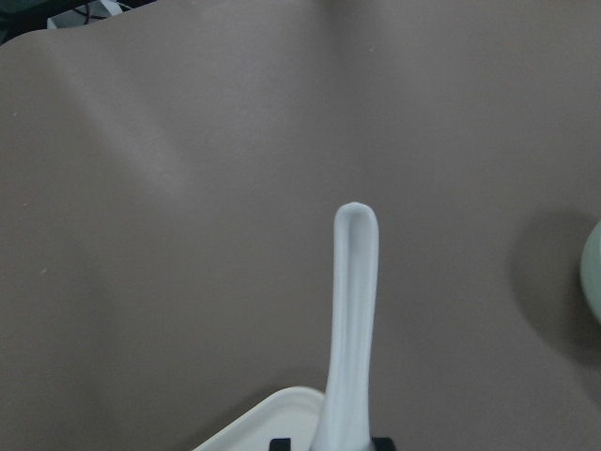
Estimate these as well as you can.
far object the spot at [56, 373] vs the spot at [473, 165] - The spot at [473, 165].
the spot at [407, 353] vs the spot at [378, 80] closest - The spot at [407, 353].
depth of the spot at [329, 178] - 37.9 centimetres.
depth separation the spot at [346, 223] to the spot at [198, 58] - 13.0 centimetres.
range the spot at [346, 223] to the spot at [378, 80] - 21.6 centimetres.
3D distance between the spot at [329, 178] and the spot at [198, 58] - 17.0 centimetres.
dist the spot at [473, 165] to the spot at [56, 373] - 37.7 centimetres.
